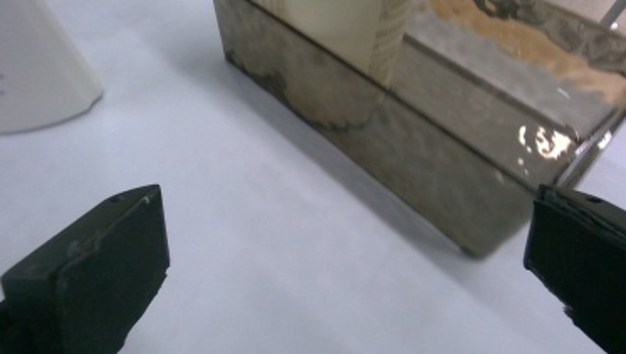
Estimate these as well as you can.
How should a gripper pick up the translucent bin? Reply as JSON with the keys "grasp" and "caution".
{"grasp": "pinch one of the upright side walls near the rim", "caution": "keep it level so the item standing inside doesn't tip over"}
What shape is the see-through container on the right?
A long rectangular box
Depth to the spot at pixel 336,7, please. Answer in a sentence.
That's 19.4 centimeters.
The tray wall at pixel 428,160 from the spot at pixel 336,7, distance? Answer in a sentence.
They're about 9.5 centimeters apart.
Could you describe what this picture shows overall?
Two dark gripper fingers reach in from the lower corners over a pale, smooth surface. A smoky see-through bin with a pale container standing in it sits at the upper right, and the lower part of a whitish object is visible at the upper left.
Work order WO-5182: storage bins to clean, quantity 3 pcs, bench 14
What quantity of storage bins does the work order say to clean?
3 pcs
